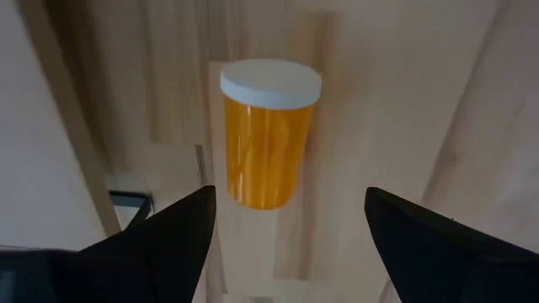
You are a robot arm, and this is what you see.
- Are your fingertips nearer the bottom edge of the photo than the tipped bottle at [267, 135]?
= yes
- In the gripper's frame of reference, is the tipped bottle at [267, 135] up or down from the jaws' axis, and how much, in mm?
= 24 up
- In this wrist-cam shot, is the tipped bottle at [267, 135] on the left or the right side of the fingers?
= left
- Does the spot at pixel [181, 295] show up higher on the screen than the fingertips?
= no
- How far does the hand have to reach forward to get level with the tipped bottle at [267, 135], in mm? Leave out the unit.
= 12
